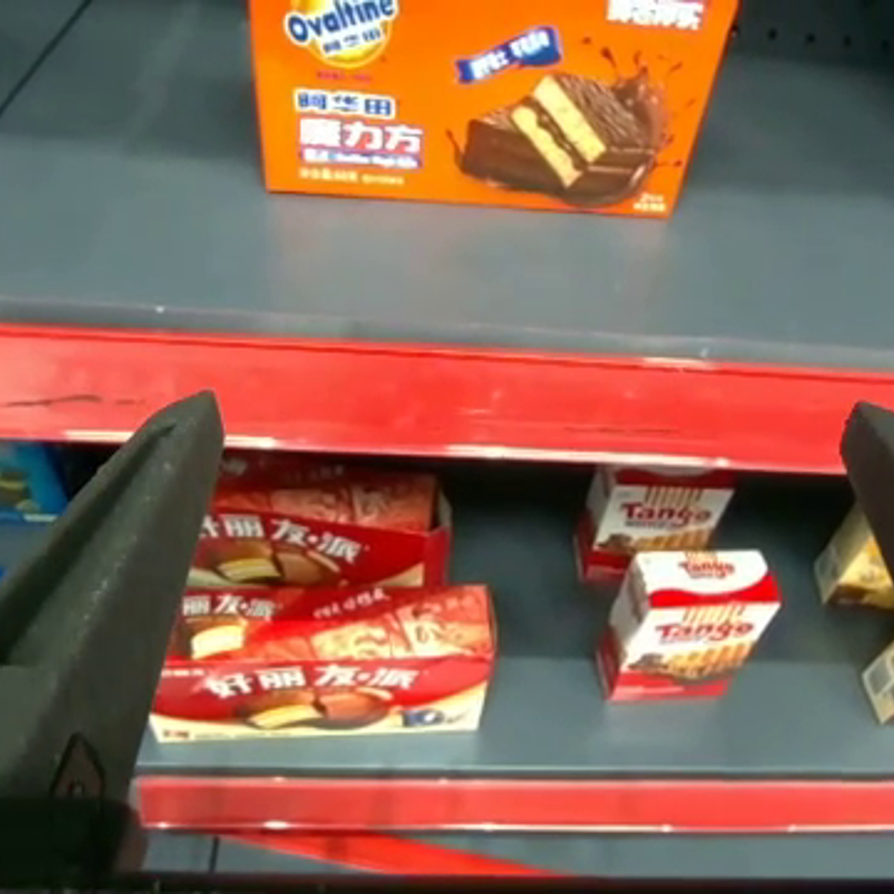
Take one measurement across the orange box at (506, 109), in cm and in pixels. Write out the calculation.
Physical size ≈ 17.7 cm
Edge pixels: (259, 109), (704, 109)
Size in pixels = 704 − 259 = 445 px
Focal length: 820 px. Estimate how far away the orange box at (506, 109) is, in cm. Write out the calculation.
Depth = focal length × physical size / size in pixels = 820 × 17.7 / 445 = 32.6 cm
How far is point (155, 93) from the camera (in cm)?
40.4
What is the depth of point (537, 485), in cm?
77.5
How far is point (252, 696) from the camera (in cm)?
56.2
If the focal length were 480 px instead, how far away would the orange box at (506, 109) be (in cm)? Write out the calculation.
Depth = focal length × physical size / size in pixels = 480 × 17.7 / 445 = 19.1 cm
